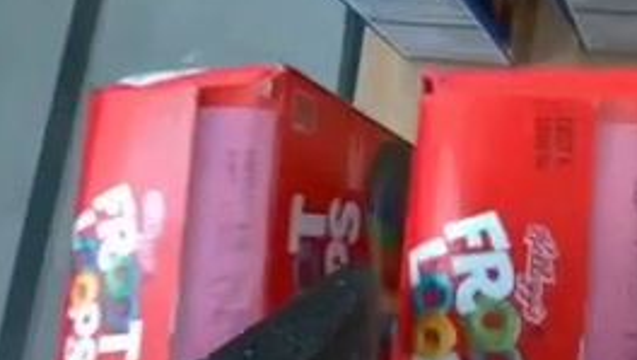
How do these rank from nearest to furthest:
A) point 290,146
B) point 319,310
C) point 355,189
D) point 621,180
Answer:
point 319,310 < point 621,180 < point 290,146 < point 355,189

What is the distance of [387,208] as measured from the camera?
16.7 cm

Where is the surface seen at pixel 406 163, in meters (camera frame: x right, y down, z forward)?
(0.020, -0.004, 0.177)

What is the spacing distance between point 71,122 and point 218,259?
163.4cm

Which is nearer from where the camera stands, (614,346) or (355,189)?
(614,346)

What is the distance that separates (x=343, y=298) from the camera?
93mm

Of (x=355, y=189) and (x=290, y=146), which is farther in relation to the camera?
(x=355, y=189)

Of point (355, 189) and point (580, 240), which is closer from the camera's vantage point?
point (580, 240)

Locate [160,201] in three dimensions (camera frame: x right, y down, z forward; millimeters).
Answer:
(-24, 3, 130)

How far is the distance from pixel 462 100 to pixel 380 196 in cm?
4.4

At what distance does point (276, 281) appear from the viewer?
0.421ft

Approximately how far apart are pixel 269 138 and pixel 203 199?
0.55 inches

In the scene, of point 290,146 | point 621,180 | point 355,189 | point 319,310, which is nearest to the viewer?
point 319,310

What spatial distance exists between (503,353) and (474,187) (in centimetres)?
2.6

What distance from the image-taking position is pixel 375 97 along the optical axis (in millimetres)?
260

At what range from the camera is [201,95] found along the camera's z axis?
13.1 cm

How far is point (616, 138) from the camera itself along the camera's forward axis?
0.11m

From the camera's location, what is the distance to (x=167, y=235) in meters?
0.13

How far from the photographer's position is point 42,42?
1768mm

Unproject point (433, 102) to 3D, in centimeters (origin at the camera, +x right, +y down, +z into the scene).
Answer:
(1.9, -1.3, 12.7)

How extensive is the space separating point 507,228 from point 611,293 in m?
0.02

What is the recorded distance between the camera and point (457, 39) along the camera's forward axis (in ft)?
0.74

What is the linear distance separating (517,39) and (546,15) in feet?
0.06
